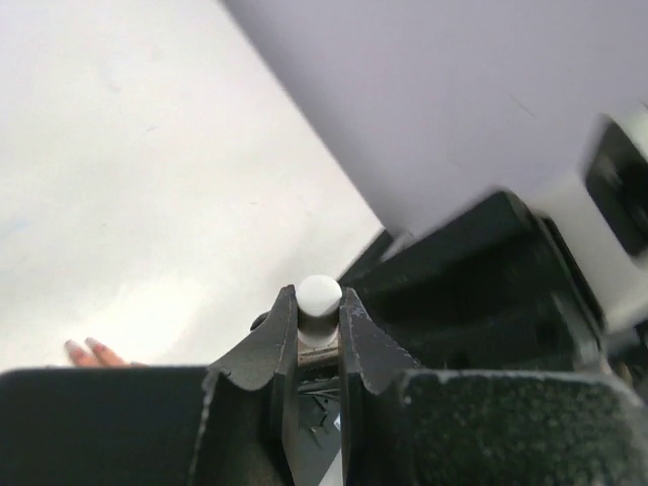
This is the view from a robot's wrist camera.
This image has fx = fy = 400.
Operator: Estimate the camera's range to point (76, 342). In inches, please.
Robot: Roughly 16.3 in.
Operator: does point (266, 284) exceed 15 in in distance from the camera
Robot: Yes.
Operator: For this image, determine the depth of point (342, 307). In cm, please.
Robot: Roughly 11.9 cm.
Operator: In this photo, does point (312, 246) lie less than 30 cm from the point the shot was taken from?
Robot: No.
